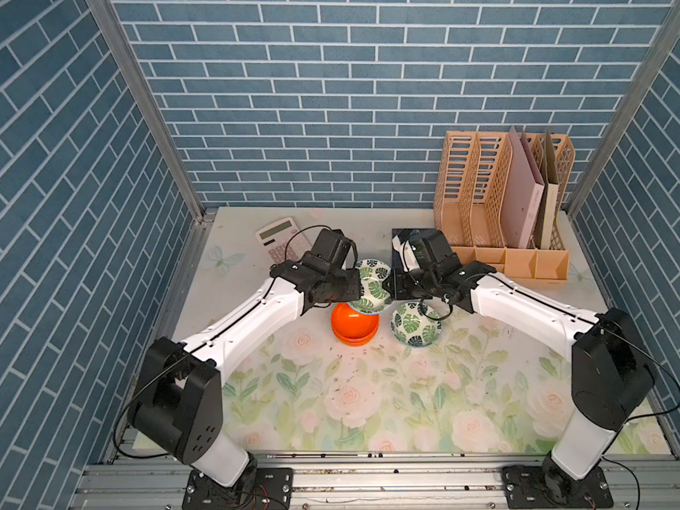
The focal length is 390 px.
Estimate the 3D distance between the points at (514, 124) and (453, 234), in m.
0.34
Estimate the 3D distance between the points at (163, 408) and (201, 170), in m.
0.85
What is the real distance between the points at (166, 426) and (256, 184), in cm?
85.9
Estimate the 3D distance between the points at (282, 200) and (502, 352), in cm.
78.3
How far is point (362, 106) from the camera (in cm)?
99.8
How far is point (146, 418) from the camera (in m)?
0.46
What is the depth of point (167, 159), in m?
1.09
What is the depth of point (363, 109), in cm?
100.2
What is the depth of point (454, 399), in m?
0.87
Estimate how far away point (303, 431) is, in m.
0.82
